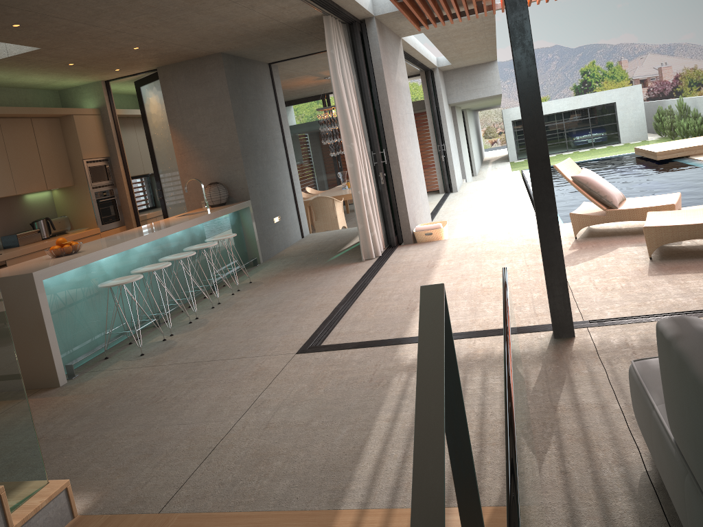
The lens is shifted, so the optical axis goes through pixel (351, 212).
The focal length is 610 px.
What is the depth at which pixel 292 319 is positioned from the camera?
533cm

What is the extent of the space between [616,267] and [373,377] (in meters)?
2.66

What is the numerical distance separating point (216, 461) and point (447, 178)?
13.4 m

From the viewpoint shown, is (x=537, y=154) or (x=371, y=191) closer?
(x=537, y=154)

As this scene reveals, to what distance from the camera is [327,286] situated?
20.8ft

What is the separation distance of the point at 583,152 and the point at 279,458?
1154 inches

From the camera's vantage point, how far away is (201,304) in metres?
6.60

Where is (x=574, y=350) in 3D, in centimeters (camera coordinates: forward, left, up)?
(356, -131, -81)

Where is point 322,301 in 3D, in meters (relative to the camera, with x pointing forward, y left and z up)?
(5.76, 0.28, -0.85)

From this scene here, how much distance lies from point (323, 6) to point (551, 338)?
14.1 feet

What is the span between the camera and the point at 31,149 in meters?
7.74

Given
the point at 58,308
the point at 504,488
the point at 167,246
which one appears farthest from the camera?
the point at 167,246

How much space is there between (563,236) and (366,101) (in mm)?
2963

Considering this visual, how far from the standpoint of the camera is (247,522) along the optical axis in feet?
8.01

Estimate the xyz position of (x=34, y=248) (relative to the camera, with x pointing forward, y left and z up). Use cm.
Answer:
(723, 378, -42)

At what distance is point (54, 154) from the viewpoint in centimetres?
812

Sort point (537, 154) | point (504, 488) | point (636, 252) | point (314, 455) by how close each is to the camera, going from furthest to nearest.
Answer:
point (636, 252) → point (537, 154) → point (314, 455) → point (504, 488)

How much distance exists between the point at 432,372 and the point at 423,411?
4.4 inches

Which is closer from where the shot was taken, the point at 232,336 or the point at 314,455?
the point at 314,455

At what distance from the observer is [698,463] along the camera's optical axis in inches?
59.2

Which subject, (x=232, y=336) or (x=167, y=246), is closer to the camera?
(x=232, y=336)

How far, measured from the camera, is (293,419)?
331cm

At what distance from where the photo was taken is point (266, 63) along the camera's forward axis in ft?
32.4
